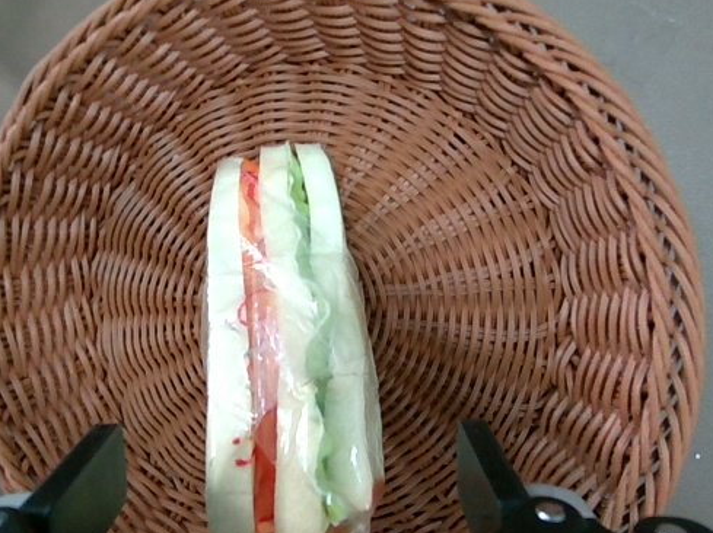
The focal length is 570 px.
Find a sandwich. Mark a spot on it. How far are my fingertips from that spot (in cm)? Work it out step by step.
Where the fingertips would meet: at (287, 403), depth ≈ 16.3 cm
Sandwich: at (289, 361), depth ≈ 16.9 cm
Ahead = object depth - fingertip depth = 16.9 - 16.3 = 0.6 cm
Right of the fingertips ≈ 0.0 cm
Down from the fingertips ≈ -1.1 cm
Total distance = √(ahead² + right² + down²) = √(0.6² + 0.0² + (-1.1)²) = 1.3 cm
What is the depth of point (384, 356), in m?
0.25
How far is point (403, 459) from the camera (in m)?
0.25
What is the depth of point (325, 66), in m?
0.26
